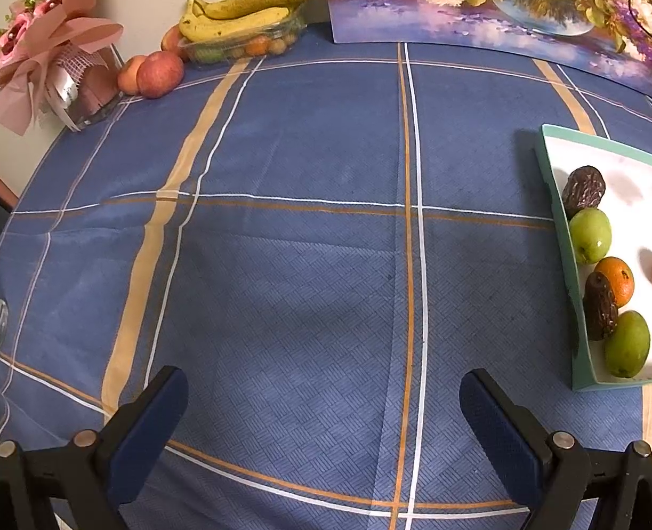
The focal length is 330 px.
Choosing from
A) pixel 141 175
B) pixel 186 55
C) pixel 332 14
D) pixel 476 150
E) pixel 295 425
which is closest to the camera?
pixel 295 425

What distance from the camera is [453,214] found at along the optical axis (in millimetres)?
241

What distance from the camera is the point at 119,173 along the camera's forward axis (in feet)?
1.091

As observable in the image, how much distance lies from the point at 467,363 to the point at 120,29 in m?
0.533

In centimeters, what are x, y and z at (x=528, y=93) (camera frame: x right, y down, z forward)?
(23.8, -20.2, 29.2)

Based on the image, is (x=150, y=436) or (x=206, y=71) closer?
(x=150, y=436)

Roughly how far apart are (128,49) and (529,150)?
711 mm

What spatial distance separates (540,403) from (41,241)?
55.6 centimetres

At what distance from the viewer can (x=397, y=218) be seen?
0.246 meters

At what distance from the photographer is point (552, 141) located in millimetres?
244

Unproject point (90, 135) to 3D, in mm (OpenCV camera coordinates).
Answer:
(-389, -218, 409)

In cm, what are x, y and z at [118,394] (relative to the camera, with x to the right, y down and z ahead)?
(-16.8, 10.4, 21.1)

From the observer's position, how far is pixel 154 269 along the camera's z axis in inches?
10.17

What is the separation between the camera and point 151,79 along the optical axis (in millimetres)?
370

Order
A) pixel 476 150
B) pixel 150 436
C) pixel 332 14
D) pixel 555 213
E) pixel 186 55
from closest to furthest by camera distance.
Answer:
pixel 150 436, pixel 555 213, pixel 476 150, pixel 332 14, pixel 186 55

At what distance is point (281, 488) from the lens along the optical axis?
0.556 ft

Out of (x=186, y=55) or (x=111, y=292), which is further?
(x=186, y=55)

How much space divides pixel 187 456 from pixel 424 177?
283 millimetres

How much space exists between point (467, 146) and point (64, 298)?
1.416ft

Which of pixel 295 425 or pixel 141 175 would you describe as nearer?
pixel 295 425

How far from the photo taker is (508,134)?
0.269m

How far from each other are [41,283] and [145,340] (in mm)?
206

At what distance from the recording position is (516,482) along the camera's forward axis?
6.1 centimetres
